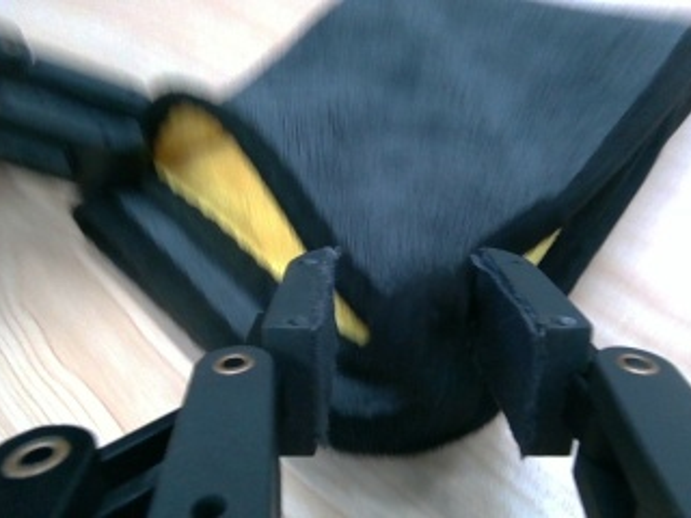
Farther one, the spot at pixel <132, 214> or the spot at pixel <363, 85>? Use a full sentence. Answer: Comparing the spot at pixel <363, 85> and the spot at pixel <132, 214>, the more distant object is the spot at pixel <363, 85>.
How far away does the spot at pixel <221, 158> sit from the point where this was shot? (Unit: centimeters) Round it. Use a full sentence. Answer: From where the picture was taken, the spot at pixel <221, 158> is about 16 centimetres away.
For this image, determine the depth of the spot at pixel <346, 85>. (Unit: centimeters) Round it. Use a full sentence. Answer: The spot at pixel <346, 85> appears at a camera distance of 18 centimetres.
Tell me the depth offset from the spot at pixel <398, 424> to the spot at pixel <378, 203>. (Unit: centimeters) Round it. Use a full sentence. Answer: The range offset of the spot at pixel <378, 203> beyond the spot at pixel <398, 424> is 5 centimetres.
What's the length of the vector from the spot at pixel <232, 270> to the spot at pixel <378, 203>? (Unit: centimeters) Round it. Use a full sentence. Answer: The spot at pixel <378, 203> lies at a distance from the spot at pixel <232, 270> of about 5 centimetres.
